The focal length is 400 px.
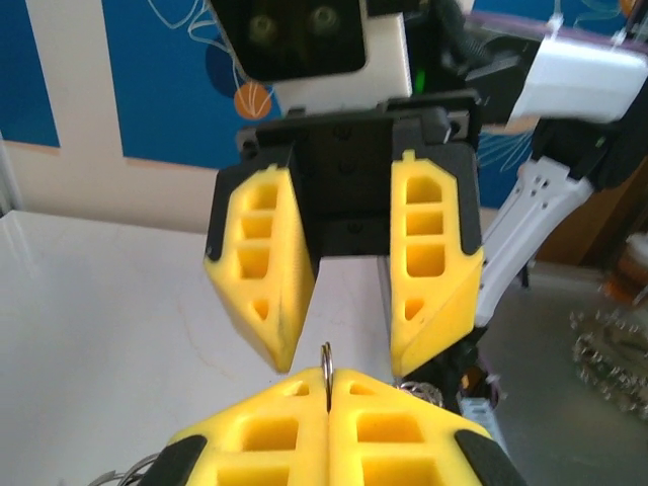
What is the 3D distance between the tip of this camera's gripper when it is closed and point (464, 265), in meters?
0.049

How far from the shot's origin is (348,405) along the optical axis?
0.073m

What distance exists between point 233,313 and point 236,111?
612 millimetres

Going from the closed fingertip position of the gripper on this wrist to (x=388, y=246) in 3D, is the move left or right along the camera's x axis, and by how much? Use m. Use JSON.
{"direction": "right", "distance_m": 0.026}

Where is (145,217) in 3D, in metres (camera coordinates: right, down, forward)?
(-0.354, -0.050, 0.784)

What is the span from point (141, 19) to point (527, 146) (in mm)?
658

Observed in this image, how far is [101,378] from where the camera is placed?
49.4cm

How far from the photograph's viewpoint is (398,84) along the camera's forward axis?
145 mm

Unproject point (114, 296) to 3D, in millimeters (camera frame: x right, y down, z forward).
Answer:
(-323, 83, 609)

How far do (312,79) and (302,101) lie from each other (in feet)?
0.037

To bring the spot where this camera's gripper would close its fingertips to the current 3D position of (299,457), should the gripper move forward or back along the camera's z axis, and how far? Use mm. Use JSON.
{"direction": "back", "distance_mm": 35}

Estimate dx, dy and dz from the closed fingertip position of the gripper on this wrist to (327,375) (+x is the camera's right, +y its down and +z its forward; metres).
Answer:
(-0.001, -0.006, -0.007)

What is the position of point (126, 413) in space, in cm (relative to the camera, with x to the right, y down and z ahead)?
(-23.3, 20.1, 46.3)

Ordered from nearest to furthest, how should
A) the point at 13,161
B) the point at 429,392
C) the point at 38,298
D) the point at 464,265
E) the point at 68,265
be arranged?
the point at 464,265 → the point at 429,392 → the point at 38,298 → the point at 68,265 → the point at 13,161

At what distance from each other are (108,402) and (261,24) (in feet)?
1.626

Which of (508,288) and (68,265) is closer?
(68,265)

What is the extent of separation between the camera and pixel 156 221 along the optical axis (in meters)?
0.788

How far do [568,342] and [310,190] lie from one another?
68.4cm

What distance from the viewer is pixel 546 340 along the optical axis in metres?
0.667

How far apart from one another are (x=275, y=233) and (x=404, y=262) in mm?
40

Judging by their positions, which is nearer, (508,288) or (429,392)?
(429,392)

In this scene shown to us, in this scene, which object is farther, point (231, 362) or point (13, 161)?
point (13, 161)

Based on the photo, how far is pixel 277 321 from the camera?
0.368ft

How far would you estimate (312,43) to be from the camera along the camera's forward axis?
123 mm

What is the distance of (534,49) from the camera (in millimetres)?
255

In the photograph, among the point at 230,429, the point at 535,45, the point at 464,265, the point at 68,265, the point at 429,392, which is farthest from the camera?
the point at 68,265

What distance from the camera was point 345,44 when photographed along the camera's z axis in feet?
0.402
